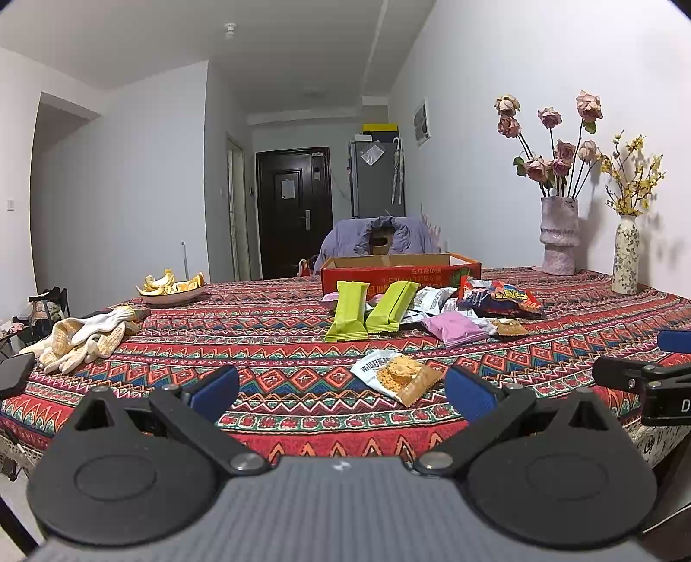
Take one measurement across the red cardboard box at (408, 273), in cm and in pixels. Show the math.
Real span ≈ 32.7 cm
Opposite edges: (321, 279), (481, 269)
Apparent span = √((481 − 321)² + (279 − 269)²) = 160 px
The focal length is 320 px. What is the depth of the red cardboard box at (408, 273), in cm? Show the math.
Depth = focal length × real span / apparent span = 320 × 32.7 / 160 = 65.4 cm
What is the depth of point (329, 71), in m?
3.129
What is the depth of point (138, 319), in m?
0.555
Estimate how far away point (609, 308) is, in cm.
46.8
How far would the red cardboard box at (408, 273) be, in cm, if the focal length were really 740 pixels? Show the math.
Depth = focal length × real span / apparent span = 740 × 32.7 / 160 = 151.2 cm
